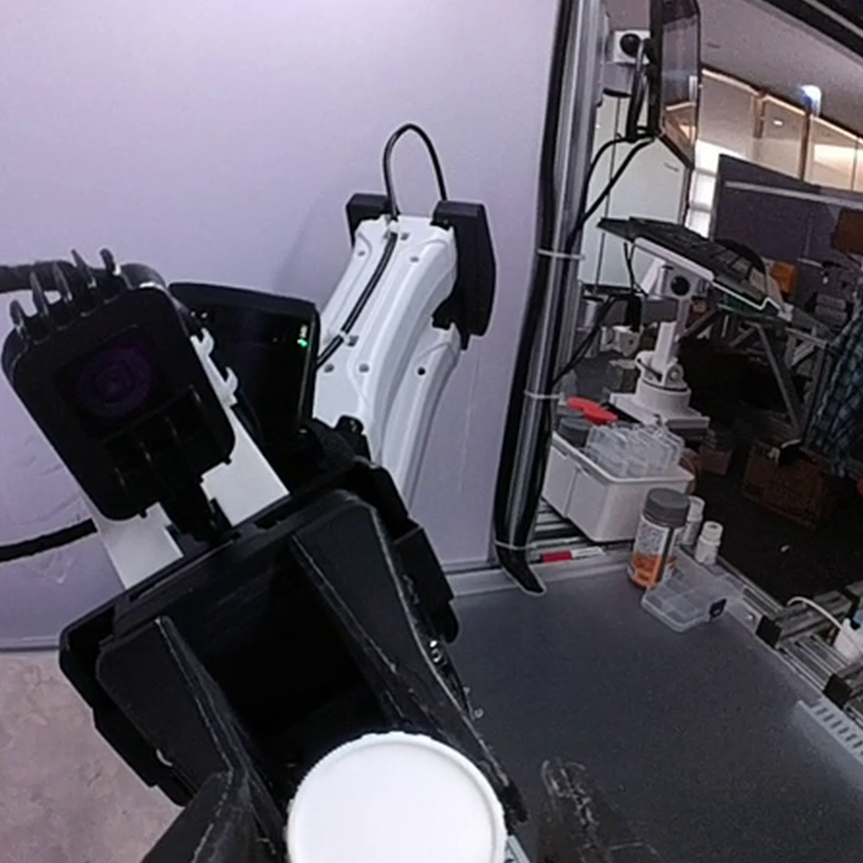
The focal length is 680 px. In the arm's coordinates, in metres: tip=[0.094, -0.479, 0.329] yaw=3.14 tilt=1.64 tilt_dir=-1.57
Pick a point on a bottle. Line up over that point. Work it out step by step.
Bottle: at (396, 829)
Where the gripper would land: below the image
Gap right in the image ≈ -0.001 m
Gap up in the image ≈ -0.015 m (as if seen from straight overhead; perspective puts the point's pixel above the landing spot)
Image right, in the arm's axes = (cos(yaw), sin(yaw)) = (cos(3.14), sin(3.14)) = (-1.000, 0.002)
Image up, in the arm's axes = (-sin(yaw), cos(yaw)) = (-0.002, -1.000)
Move = gap right × image right + gap up × image up = -0.001 × (-1.000, 0.002) + (-0.015) × (-0.002, -1.000) = (0.001, 0.015) m
Target = tip + move = (0.094, -0.479) + (0.001, 0.015) = (0.095, -0.464) m
Distance to move = √(0.001² + 0.015²) = 0.015 m
Lined up already (within 0.02 m)? 0.015 < 0.02, so yes
